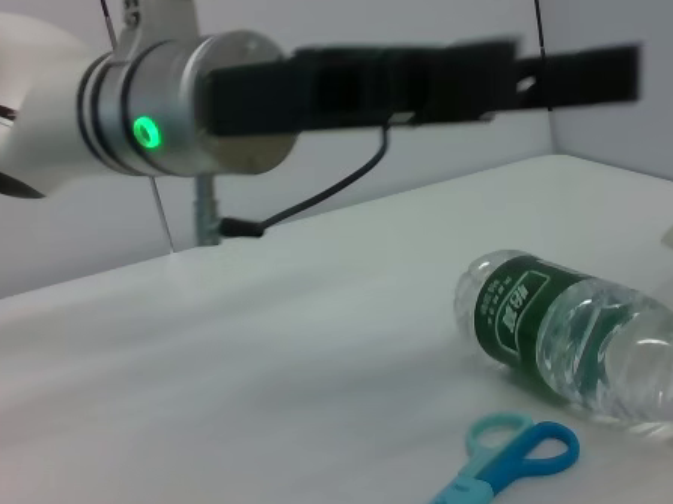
Compute the depth of the spot at [325, 3] in camera coordinates. Answer in a sentence. Answer: The spot at [325, 3] sits about 83 cm away.
The spot at [234, 18] closer than the spot at [324, 124]? Answer: no
what's the real distance the spot at [234, 18] to the spot at [438, 248]
Answer in a sentence. Answer: It's about 29 cm.
How far into the scene is the spot at [104, 44], counting from the camera? Tell me briefly. Answer: 80 cm.
ok so the spot at [95, 476] and the spot at [438, 248], which one is further away from the camera in this shot
Tell me briefly. Answer: Farther: the spot at [438, 248]
please estimate depth for the spot at [572, 319]
Tell me briefly. Answer: Roughly 41 cm.
